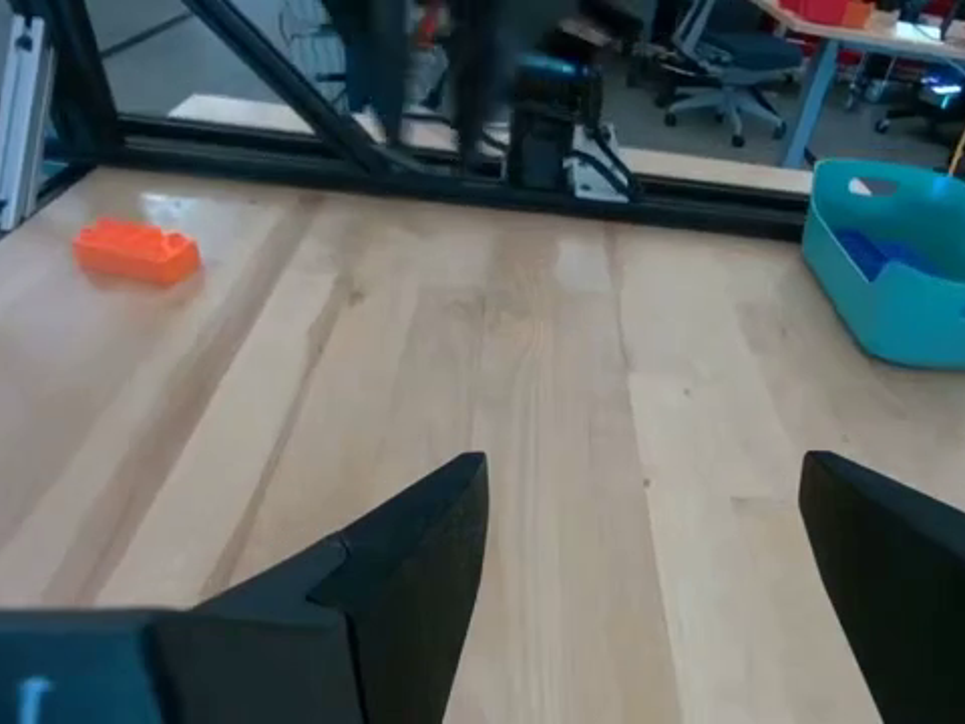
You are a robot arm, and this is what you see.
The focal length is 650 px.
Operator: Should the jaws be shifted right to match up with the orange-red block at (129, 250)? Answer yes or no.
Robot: No
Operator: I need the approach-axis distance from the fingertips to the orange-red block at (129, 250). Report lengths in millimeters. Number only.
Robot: 305
